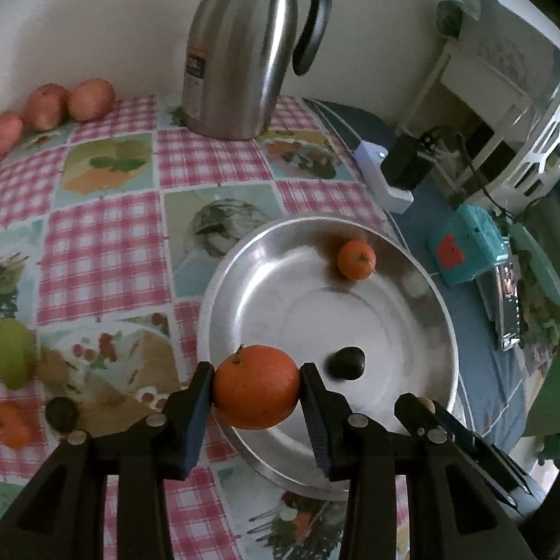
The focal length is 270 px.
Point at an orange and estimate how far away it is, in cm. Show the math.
Location: (255, 392)
Edges: (213, 386), (298, 389)
Size in pixels = sqrt((298 - 213)**2 + (389 - 386)**2) = 85 px
Physical size ~ 3.5 cm
Distance = focal length * physical size / size in pixels = 270 * 3.5 / 85 = 11.1 cm
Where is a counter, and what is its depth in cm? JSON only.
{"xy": [99, 234], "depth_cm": 21.6}
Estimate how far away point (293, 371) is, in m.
0.111
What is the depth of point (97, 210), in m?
0.226
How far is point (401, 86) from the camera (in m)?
0.390
